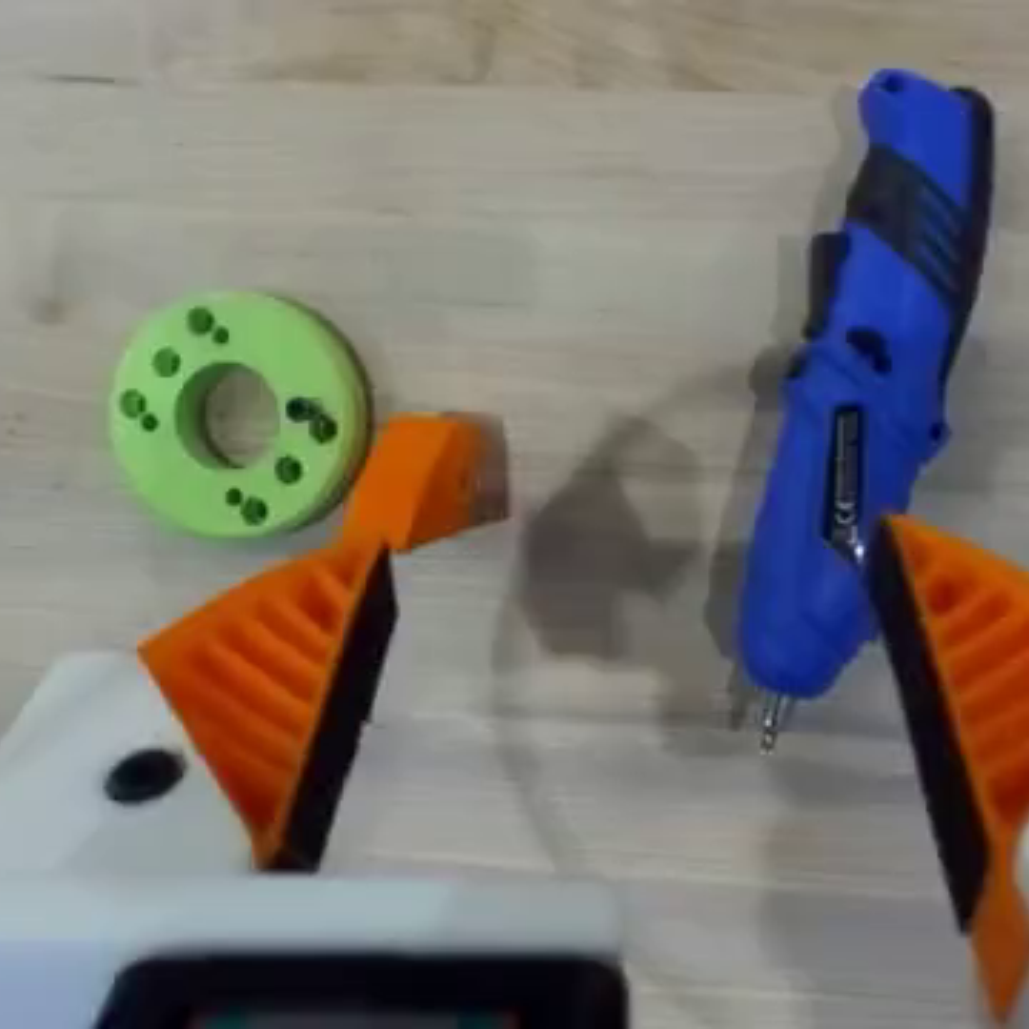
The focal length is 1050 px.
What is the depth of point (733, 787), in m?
0.378
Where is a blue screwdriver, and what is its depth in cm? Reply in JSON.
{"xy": [896, 267], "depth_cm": 32.8}
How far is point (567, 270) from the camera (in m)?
0.374
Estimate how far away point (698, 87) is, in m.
0.367
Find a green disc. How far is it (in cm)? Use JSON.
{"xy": [215, 332], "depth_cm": 36.6}
